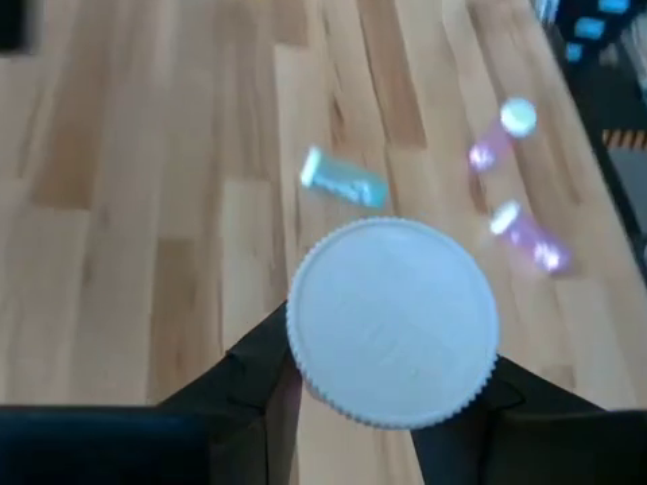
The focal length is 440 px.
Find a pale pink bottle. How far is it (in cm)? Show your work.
Position in the image: (515, 125)
Endpoints: (471, 164), (532, 103)
Size in pixels = sqrt((532 - 471)**2 + (164 - 103)**2) = 86 px
True size ~ 6.7 cm
Distance = focal length * true size / size in pixels = 440 * 6.7 / 86 = 34.3 cm
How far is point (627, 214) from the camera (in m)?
0.40
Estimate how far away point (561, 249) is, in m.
0.35
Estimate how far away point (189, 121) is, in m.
0.34
